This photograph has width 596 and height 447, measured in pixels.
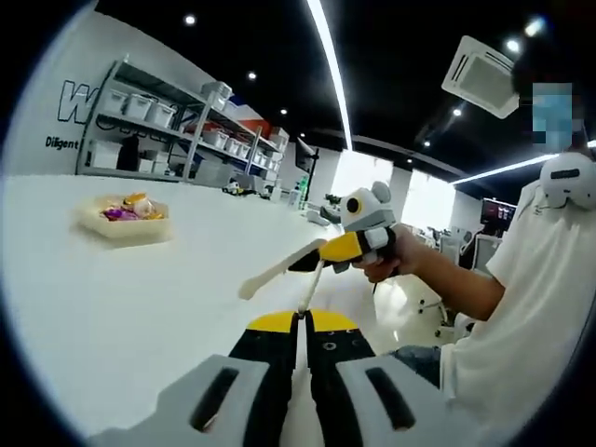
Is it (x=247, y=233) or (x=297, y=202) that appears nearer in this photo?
(x=247, y=233)

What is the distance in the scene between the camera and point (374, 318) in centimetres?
22.5

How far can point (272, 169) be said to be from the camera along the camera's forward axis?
14.767ft

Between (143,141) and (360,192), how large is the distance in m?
2.935

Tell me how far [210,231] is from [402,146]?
5.346 meters

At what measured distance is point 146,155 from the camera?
6.220 feet

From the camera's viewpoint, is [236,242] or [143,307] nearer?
[143,307]

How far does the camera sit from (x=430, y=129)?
9.774 feet

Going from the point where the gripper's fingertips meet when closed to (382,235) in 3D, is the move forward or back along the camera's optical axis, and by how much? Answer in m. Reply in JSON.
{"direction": "forward", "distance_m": 0.093}

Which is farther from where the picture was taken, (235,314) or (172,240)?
(172,240)

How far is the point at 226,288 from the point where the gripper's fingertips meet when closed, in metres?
0.123

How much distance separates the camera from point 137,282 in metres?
0.145

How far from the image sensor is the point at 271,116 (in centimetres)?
438.6

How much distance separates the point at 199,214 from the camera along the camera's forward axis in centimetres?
50.1

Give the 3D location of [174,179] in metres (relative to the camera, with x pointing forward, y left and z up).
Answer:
(2.068, 1.607, 0.560)

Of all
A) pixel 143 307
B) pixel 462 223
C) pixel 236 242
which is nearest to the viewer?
pixel 143 307

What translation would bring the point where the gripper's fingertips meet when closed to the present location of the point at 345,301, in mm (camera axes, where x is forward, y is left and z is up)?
(135, -65, -60)

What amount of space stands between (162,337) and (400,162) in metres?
6.004

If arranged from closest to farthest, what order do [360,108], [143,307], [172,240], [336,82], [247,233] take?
1. [143,307]
2. [172,240]
3. [247,233]
4. [336,82]
5. [360,108]

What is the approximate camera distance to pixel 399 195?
5.060 m

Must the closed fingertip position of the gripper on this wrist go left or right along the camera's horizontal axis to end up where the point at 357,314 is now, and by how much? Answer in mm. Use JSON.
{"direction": "right", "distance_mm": 74}

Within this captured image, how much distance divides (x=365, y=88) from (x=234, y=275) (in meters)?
3.532

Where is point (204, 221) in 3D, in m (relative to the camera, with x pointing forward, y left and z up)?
(0.456, 0.247, 0.006)

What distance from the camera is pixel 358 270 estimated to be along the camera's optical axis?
1.368 feet

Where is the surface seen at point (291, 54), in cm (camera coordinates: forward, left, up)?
(216.0, 14.9, 256.4)

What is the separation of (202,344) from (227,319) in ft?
0.135

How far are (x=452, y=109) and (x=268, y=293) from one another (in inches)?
141.13
